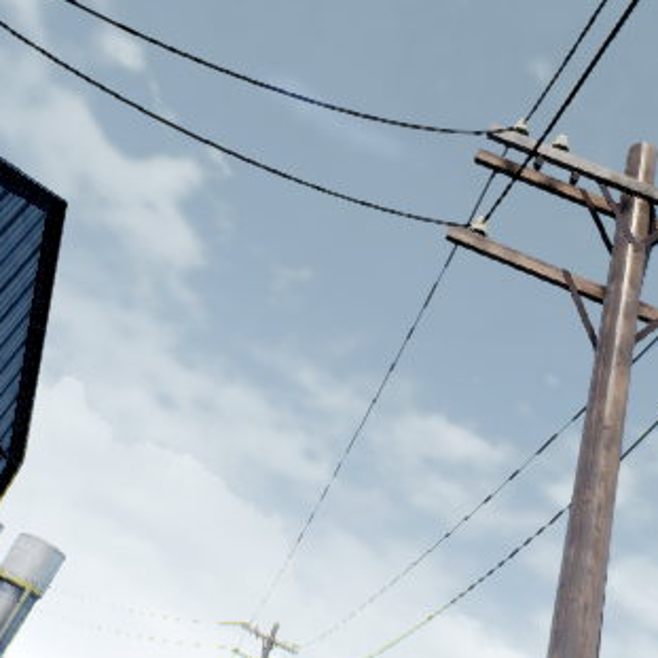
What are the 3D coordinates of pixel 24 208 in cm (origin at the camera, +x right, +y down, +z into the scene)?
(-1004, -413, 2182)

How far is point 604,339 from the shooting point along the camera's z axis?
14.0ft

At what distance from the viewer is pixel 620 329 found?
4267 mm

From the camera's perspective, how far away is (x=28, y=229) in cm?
2268

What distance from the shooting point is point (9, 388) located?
26.7 m

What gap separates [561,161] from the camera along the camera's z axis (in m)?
4.87

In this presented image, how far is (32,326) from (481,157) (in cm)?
2465

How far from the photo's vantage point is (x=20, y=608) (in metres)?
52.8

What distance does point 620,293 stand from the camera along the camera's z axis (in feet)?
14.5

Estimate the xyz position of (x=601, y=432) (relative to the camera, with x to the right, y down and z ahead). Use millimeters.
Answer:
(1525, 544, 3891)

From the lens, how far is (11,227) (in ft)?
70.9

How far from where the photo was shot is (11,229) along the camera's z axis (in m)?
21.7

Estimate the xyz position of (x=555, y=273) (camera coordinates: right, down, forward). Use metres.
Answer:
(1.56, -0.42, 4.67)
